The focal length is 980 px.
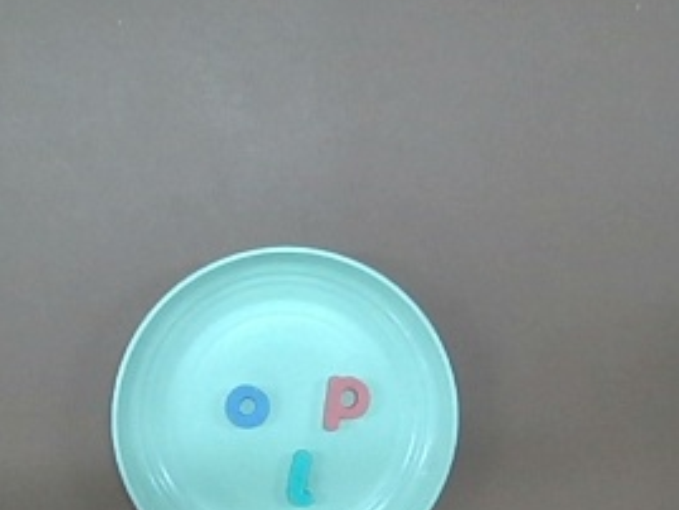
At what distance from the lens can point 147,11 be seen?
0.57 m

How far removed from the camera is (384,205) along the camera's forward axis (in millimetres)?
585

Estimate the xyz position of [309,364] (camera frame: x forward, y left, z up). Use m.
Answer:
(0.574, 0.018, -0.065)

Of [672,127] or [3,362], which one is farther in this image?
[672,127]

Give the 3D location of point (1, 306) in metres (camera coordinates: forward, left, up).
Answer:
(0.554, 0.195, -0.030)

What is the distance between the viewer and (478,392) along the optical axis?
0.59 metres

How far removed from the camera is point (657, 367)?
60.7cm

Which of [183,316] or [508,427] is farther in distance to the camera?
[508,427]

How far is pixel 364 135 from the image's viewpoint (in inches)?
22.99

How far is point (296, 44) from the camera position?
579mm

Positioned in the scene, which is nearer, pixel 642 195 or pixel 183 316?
pixel 183 316

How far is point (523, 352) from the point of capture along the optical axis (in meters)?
0.60

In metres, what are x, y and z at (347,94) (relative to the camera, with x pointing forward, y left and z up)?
(0.583, -0.003, 0.091)

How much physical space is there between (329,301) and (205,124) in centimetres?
12.4

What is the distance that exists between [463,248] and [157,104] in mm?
197

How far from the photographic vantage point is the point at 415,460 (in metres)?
0.57

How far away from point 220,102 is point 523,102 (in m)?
0.18

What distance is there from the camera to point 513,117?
596mm

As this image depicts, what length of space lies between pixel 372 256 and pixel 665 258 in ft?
0.59

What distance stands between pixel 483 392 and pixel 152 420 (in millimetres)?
199

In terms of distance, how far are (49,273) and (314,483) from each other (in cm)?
19.7
